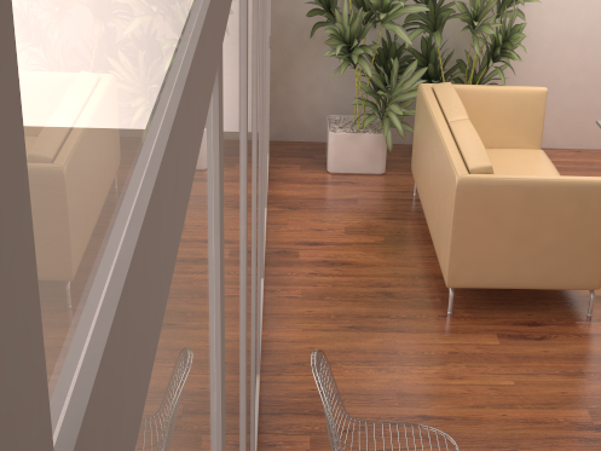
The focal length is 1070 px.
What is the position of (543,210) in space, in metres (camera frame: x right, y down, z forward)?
(1.28, -0.08, 5.57)

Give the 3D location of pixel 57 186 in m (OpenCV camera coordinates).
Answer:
(-0.09, -0.01, 0.38)

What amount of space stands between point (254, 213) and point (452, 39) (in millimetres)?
4957

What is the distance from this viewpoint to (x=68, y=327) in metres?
0.40

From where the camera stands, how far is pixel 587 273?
5.71m

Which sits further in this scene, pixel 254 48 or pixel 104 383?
pixel 254 48

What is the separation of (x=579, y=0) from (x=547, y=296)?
2938 millimetres

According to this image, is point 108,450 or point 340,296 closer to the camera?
point 108,450

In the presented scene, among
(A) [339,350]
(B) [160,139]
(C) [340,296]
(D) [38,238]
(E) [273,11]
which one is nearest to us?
(D) [38,238]

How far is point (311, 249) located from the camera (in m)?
6.54

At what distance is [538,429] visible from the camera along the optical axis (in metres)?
4.79

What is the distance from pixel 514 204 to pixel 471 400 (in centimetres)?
113

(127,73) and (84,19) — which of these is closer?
(84,19)

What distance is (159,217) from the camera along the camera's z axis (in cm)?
64

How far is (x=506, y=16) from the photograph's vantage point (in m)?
7.51

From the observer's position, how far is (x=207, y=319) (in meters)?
1.22

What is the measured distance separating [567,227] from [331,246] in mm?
1579

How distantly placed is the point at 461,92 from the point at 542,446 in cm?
304

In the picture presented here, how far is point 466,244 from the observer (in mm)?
5634

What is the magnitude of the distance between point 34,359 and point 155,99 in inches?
15.1

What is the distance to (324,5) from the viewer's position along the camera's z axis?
750 cm

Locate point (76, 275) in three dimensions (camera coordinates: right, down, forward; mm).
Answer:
(-87, 20, 421)

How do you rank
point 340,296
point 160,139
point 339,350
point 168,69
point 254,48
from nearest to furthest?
point 160,139 < point 168,69 < point 254,48 < point 339,350 < point 340,296
